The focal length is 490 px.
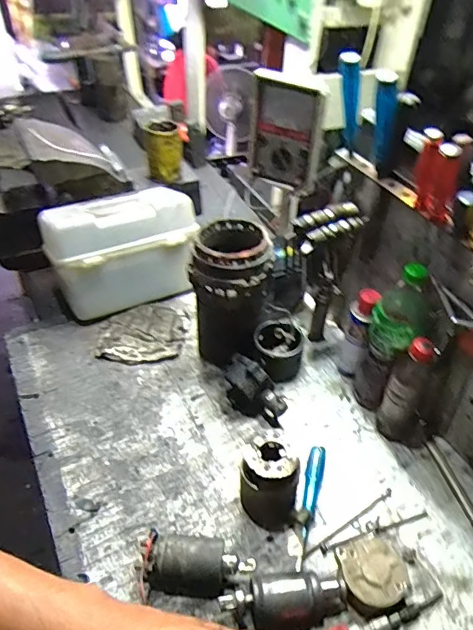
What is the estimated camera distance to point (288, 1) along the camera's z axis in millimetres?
1098

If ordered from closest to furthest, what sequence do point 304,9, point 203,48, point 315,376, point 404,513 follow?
point 404,513
point 315,376
point 304,9
point 203,48

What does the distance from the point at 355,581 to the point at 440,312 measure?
1.181ft

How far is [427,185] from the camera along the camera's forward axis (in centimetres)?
57.5

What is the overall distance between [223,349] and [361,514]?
1.136ft

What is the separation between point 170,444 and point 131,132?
1.145 metres

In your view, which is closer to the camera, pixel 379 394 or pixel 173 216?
pixel 379 394

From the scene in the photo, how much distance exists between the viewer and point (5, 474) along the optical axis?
66.02 inches

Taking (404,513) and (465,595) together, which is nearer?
(465,595)

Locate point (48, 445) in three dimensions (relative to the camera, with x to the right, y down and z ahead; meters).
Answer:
(-0.282, 0.197, 0.742)

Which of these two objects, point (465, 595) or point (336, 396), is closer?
point (465, 595)

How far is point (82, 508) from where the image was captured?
670 millimetres

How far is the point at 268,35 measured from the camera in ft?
4.495

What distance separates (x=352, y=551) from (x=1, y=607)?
41.0cm

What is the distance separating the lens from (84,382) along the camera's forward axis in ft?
2.742

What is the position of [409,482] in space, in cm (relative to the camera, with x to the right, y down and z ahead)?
(25.8, 25.1, 70.6)

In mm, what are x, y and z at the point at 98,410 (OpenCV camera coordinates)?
(-223, 155, 794)

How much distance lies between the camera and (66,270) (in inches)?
34.56

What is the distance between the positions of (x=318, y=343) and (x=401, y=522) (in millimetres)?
361

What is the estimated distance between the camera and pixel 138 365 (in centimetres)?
86.6

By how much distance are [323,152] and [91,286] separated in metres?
0.476

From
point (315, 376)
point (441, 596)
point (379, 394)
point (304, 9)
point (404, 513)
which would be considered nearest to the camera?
point (441, 596)

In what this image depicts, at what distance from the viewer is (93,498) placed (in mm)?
680
